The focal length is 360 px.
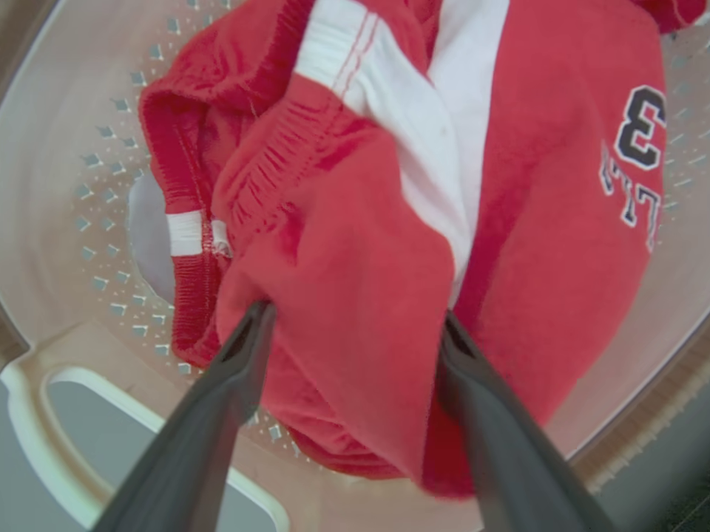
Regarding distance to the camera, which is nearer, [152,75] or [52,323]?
[52,323]

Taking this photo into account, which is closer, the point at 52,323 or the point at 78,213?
the point at 52,323

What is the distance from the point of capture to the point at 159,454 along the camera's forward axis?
0.191 ft

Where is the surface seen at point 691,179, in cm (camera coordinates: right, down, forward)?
(14.3, -3.7, 15.4)

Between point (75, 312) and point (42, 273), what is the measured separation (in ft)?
0.064

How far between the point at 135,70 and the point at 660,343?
0.233m

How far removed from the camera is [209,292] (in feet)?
0.532

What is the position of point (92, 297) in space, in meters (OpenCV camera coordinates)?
(-0.116, 0.014, 0.151)

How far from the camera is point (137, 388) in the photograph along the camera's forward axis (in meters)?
0.134

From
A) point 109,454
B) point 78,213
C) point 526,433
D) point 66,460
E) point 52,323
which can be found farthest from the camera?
point 109,454

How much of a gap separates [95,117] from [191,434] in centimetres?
15.0

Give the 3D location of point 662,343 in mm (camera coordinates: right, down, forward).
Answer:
(107, 27, 125)

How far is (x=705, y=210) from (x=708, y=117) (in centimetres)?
4.7

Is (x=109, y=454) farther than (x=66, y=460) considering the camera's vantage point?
Yes

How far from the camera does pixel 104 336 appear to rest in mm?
142

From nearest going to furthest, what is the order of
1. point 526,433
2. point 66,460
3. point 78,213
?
point 526,433, point 66,460, point 78,213

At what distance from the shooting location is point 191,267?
162 millimetres

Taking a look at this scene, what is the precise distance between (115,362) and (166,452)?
0.100 metres

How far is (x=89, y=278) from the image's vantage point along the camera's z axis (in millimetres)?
154

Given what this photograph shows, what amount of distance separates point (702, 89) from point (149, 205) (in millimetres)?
267

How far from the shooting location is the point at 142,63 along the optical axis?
0.509ft

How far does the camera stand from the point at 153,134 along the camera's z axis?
0.504ft

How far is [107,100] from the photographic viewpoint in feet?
0.491
